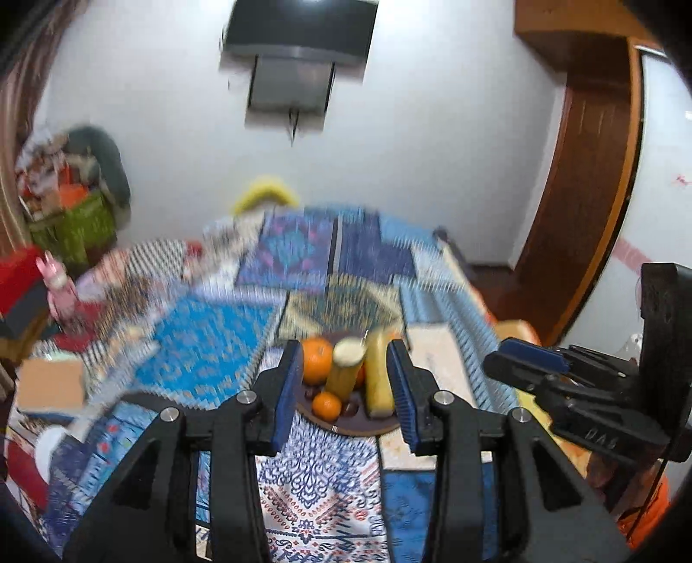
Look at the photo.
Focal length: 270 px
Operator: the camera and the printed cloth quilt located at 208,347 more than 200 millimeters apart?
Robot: yes
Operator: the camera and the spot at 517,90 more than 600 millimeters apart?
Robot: yes
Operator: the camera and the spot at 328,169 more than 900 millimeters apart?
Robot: yes
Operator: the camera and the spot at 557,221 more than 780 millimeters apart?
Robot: yes
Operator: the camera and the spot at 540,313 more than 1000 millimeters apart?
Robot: yes
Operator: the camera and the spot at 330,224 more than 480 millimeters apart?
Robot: yes
